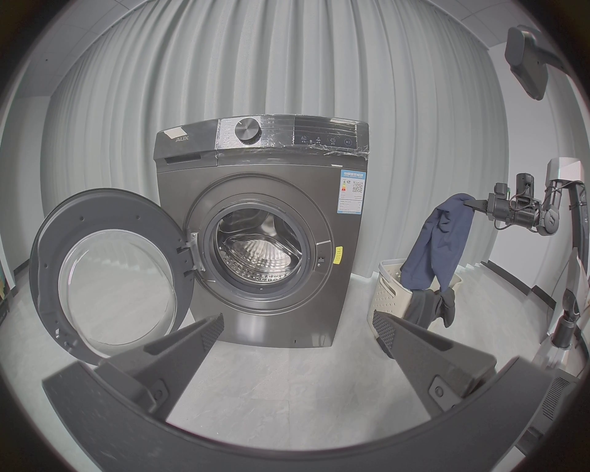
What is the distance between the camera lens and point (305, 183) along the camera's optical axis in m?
0.379

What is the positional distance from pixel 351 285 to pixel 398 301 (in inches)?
22.48

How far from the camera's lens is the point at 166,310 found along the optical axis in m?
0.355

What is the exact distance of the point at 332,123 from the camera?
0.328 m

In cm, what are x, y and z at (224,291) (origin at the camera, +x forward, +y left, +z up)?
(50.9, 24.3, -19.4)

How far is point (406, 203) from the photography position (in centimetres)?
92.9

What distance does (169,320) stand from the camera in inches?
12.77

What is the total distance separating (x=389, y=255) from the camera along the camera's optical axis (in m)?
1.083

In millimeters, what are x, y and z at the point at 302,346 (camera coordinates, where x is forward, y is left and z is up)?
(603, -34, -481)

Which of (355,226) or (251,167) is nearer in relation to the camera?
(251,167)

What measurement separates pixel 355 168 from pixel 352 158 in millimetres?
27

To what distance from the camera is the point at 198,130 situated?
327 millimetres

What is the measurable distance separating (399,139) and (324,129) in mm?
877

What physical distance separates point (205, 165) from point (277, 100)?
0.690 m

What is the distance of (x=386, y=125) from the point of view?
0.772 meters

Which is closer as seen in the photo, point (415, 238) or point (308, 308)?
point (308, 308)

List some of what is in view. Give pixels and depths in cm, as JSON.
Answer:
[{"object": "grey washing machine", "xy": [265, 227], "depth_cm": 73.8}, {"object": "cream laundry basket", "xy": [387, 295], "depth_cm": 58.7}]

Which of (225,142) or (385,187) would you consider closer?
(225,142)
